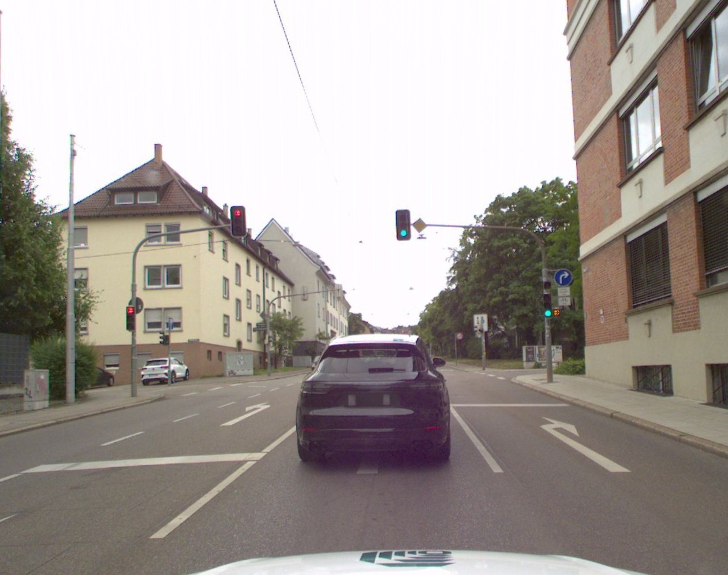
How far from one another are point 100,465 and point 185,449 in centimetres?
122

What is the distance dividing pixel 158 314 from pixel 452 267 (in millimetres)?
27311

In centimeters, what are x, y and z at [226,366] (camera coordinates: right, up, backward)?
(-937, -545, -3858)

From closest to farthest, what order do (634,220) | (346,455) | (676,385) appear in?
(346,455) → (676,385) → (634,220)

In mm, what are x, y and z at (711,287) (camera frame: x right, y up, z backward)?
(7108, 2, -11069)

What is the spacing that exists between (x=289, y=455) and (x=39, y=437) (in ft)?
21.4

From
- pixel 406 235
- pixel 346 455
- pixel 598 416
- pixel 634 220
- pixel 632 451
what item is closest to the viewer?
pixel 346 455

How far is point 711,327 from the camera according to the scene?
11.2m

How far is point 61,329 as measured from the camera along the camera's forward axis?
72.2 ft

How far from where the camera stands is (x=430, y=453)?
684 centimetres

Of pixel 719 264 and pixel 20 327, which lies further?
pixel 20 327

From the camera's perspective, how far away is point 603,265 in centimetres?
1759

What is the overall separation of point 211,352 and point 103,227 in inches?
430

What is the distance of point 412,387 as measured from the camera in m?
6.57

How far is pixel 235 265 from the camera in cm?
4695

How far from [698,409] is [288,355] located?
47.1 m

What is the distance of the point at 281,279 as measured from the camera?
64.4 metres

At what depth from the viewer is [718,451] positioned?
7.05 metres

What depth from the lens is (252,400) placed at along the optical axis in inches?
676

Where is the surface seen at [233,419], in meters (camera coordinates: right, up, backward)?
(-2.82, -2.85, -12.19)

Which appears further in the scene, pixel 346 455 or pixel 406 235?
pixel 406 235

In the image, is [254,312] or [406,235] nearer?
[406,235]

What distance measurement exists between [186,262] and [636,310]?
102 feet
